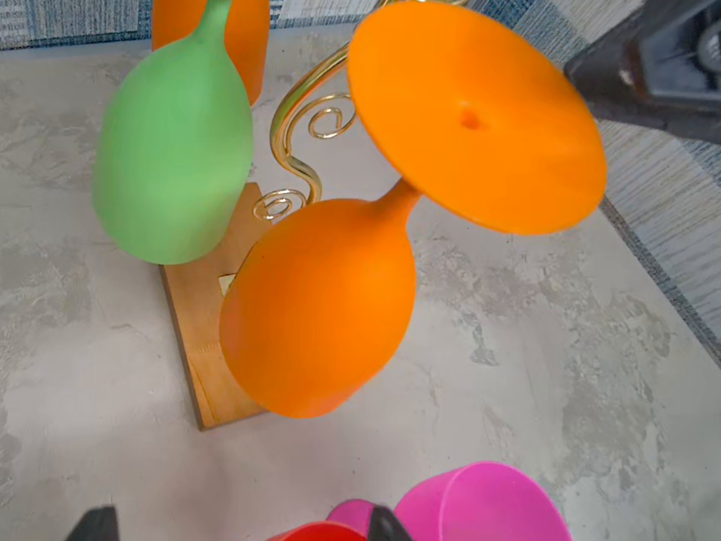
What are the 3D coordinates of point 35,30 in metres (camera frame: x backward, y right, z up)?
(-0.499, -0.370, 0.259)

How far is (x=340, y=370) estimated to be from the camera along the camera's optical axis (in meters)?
0.236

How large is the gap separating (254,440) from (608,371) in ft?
1.386

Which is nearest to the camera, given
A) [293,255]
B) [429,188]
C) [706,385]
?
[429,188]

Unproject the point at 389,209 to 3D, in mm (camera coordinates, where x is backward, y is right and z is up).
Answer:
(-209, 9, 23)

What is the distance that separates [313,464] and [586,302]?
0.409 metres

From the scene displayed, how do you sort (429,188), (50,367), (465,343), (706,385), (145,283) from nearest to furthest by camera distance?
(429,188), (50,367), (145,283), (465,343), (706,385)

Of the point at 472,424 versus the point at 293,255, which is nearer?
the point at 293,255

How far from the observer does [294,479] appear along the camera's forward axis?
424 millimetres

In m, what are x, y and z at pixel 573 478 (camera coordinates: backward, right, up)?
(-0.559, 0.194, -0.186)

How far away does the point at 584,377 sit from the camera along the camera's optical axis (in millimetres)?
628

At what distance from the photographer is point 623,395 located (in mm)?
642

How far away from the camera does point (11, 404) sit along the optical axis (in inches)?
13.46

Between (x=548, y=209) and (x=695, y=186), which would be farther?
(x=695, y=186)

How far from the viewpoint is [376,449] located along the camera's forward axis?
472 mm

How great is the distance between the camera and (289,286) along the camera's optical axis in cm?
22.6

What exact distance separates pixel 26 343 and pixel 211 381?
0.155 metres

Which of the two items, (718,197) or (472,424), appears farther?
(718,197)

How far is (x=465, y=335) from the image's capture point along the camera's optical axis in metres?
0.579

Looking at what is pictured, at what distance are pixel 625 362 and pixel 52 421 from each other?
613 millimetres

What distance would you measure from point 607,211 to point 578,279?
18.7cm

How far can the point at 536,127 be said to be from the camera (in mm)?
151

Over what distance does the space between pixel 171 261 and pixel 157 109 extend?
8.6 cm
